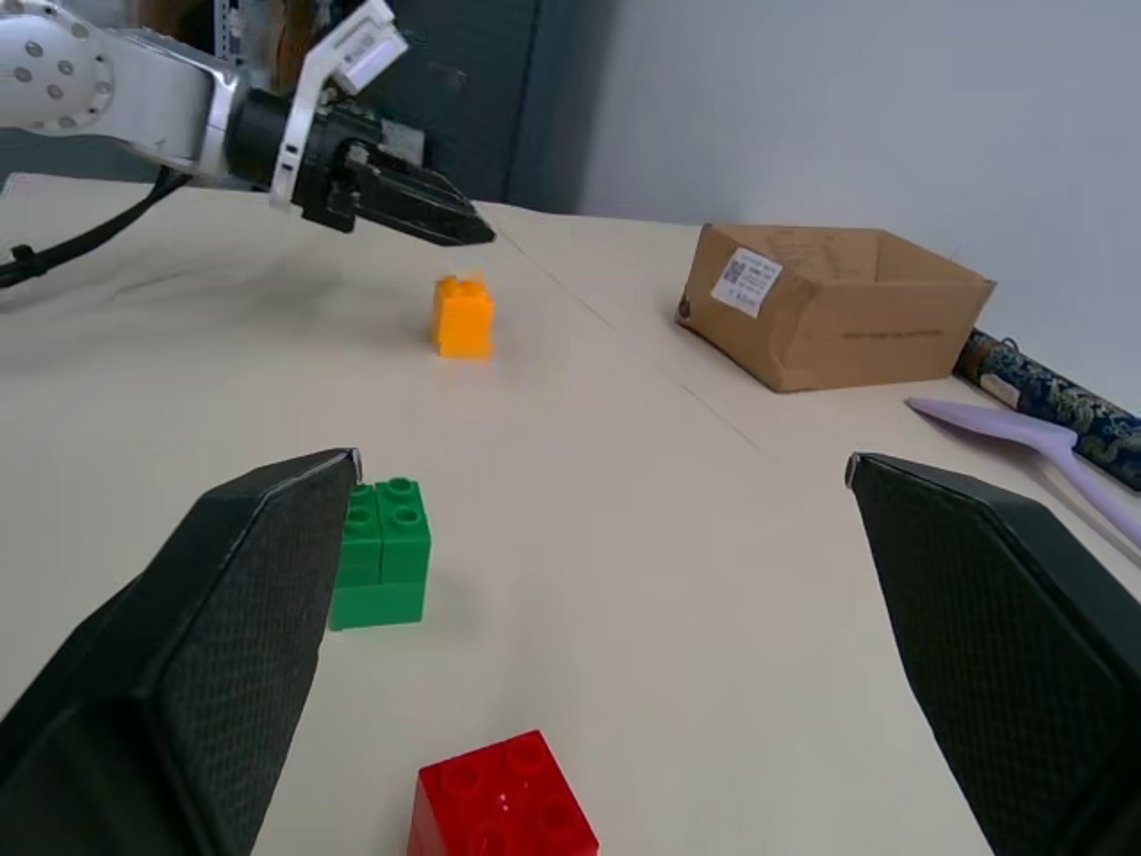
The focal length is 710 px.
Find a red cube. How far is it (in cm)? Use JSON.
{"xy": [496, 801], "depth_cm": 15.3}
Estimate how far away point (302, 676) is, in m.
0.08
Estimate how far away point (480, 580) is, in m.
0.27
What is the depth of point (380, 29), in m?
0.35
